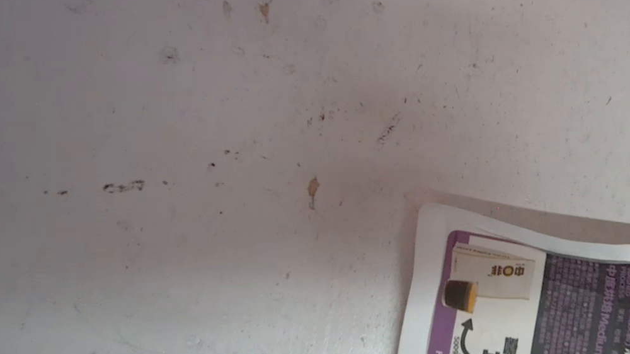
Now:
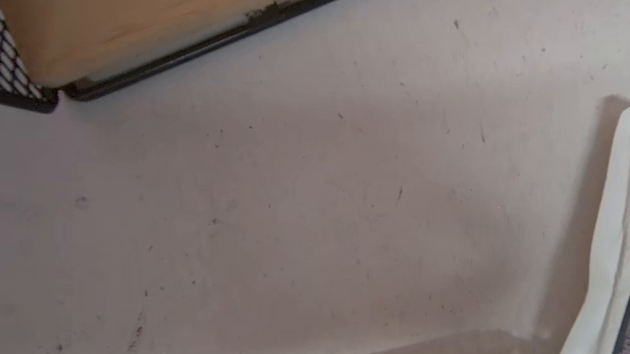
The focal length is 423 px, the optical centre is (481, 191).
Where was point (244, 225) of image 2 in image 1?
[495, 77]
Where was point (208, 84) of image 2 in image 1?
out of view
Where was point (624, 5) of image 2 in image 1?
out of view
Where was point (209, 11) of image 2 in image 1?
out of view
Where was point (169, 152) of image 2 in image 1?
out of view
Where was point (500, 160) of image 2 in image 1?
out of view
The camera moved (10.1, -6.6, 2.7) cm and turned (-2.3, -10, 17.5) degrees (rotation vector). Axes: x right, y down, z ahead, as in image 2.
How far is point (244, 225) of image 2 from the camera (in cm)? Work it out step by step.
Same point in image 1: (495, 77)
Lens distortion: small, but non-square pixels can throw off triangulation
Depth by eye ≈ 14.3 cm
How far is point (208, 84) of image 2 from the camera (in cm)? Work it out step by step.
Same point in image 1: out of view, so can't triangulate
Depth by eye ≈ 14.2 cm
